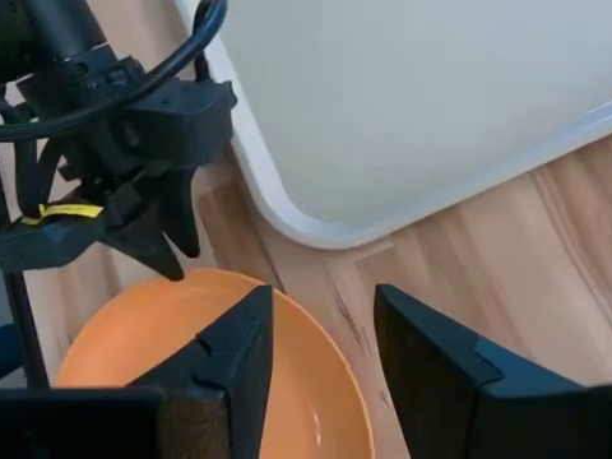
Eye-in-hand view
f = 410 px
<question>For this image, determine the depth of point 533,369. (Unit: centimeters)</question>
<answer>6.5</answer>
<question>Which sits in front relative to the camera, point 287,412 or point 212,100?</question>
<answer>point 212,100</answer>
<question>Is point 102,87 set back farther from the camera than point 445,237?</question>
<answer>no</answer>
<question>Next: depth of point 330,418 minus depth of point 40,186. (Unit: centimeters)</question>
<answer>7.6</answer>
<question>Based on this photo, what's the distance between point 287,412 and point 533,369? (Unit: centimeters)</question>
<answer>26.5</answer>
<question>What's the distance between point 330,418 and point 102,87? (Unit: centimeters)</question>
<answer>25.6</answer>
